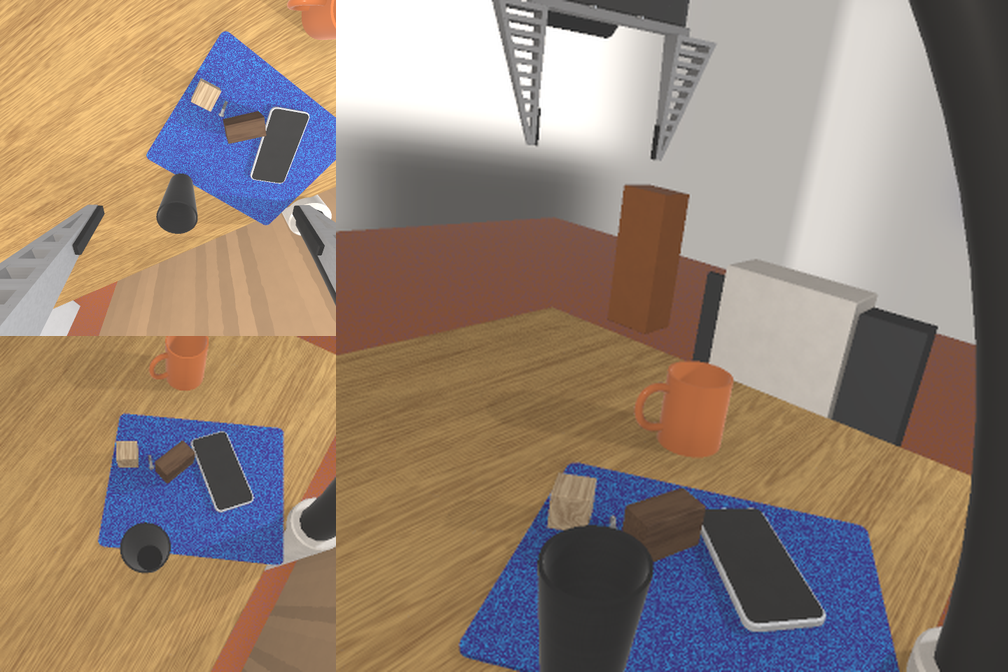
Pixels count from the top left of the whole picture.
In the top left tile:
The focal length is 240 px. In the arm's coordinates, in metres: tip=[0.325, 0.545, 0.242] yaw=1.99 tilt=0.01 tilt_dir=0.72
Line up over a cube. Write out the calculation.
Cube: at (206, 94)
Spot straight below the gripper: (198, 96)
Error right in the picture ≈ 0.012 m
Error up in the picture ≈ 0.001 m
Picture right, in the arm's axes = (cos(yaw), sin(yaw)) = (cos(1.99), sin(1.99)) = (-0.407, 0.913)
Picture up, in the arm's axes = (-sin(yaw), cos(yaw)) = (-0.913, -0.407)
Move = error right × picture right + error up × picture up = 0.012 × (-0.407, 0.913) + 0.001 × (-0.913, -0.407) = (-0.006, 0.011) m
Target = tip + move = (0.325, 0.545) + (-0.006, 0.011) = (0.319, 0.556) m
Length of the move = √((-0.006)² + 0.011²) = 0.013 m
Already lined up (within 0.02 m)? 0.013 < 0.02, so yes
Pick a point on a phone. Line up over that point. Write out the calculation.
Phone: at (278, 144)
Spot straight below the gripper: (198, 96)
Error right in the picture ≈ 0.148 m
Error up in the picture ≈ -0.092 m
Picture right, in the arm's axes = (cos(yaw), sin(yaw)) = (cos(1.99), sin(1.99)) = (-0.407, 0.913)
Picture up, in the arm's axes = (-sin(yaw), cos(yaw)) = (-0.913, -0.407)
Move = error right × picture right + error up × picture up = 0.148 × (-0.407, 0.913) + (-0.092) × (-0.913, -0.407) = (0.024, 0.173) m
Target = tip + move = (0.325, 0.545) + (0.024, 0.173) = (0.349, 0.718) m
Length of the move = √(0.024² + 0.173²) = 0.175 m
Already lined up (within 0.02 m)? 0.175 ≥ 0.02, so no
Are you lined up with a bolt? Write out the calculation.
Bolt: at (223, 109)
Spot straight below the gripper: (198, 96)
Error right in the picture ≈ 0.043 m
Error up in the picture ≈ -0.028 m
Picture right, in the arm's axes = (cos(yaw), sin(yaw)) = (cos(1.99), sin(1.99)) = (-0.407, 0.913)
Picture up, in the arm's axes = (-sin(yaw), cos(yaw)) = (-0.913, -0.407)
Move = error right × picture right + error up × picture up = 0.043 × (-0.407, 0.913) + (-0.028) × (-0.913, -0.407) = (0.008, 0.051) m
Target = tip + move = (0.325, 0.545) + (0.008, 0.051) = (0.333, 0.596) m
Length of the move = √(0.008² + 0.051²) = 0.052 m
Lined up (within 0.02 m)? 0.052 ≥ 0.02, so no
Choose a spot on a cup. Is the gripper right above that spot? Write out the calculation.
Cup: at (178, 212)
Spot straight below the gripper: (198, 96)
Error right in the picture ≈ -0.038 m
Error up in the picture ≈ -0.206 m
Picture right, in the arm's axes = (cos(yaw), sin(yaw)) = (cos(1.99), sin(1.99)) = (-0.407, 0.913)
Picture up, in the arm's axes = (-sin(yaw), cos(yaw)) = (-0.913, -0.407)
Move = error right × picture right + error up × picture up = -0.038 × (-0.407, 0.913) + (-0.206) × (-0.913, -0.407) = (0.204, 0.049) m
Target = tip + move = (0.325, 0.545) + (0.204, 0.049) = (0.529, 0.594) m
Length of the move = √(0.204² + 0.049²) = 0.210 m
Lined up (within 0.02 m)? 0.210 ≥ 0.02, so no
